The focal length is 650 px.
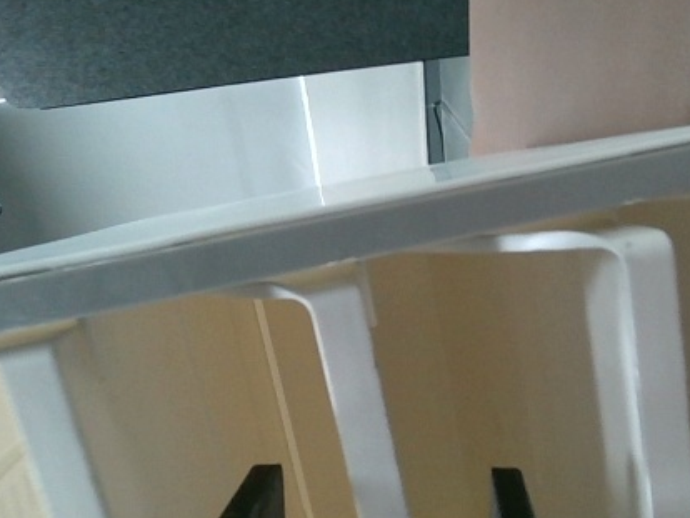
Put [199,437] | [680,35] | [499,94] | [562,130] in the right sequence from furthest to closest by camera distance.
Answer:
[499,94] > [562,130] > [680,35] > [199,437]

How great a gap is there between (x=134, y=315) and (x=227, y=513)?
0.07 meters

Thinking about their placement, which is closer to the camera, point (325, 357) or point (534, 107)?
point (325, 357)

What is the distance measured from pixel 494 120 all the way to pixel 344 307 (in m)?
0.43

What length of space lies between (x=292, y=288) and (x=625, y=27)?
24.8cm

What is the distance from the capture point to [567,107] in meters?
0.38

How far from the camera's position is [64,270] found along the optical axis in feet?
0.45

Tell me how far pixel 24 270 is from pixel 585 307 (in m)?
0.13

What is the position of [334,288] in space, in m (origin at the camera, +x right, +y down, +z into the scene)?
(-0.002, 0.007, 0.141)

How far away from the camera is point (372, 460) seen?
148mm

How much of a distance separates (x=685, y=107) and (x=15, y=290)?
25.5 centimetres

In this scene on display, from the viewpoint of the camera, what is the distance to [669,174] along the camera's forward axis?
0.464ft

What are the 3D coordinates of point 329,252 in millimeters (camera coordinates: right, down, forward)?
(-3, -1, 138)

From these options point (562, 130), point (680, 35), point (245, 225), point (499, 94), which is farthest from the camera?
point (499, 94)

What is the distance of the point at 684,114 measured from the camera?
262 millimetres

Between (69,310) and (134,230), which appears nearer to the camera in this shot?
(69,310)

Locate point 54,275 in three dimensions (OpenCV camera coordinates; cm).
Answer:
(-5.8, 0.3, 13.6)

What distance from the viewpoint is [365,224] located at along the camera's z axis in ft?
0.45

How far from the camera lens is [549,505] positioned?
21.5 centimetres

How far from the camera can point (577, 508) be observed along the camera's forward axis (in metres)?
0.19

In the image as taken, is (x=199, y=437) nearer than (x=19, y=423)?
No

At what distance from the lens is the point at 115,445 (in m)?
0.17

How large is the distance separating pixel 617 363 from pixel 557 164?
1.96 inches
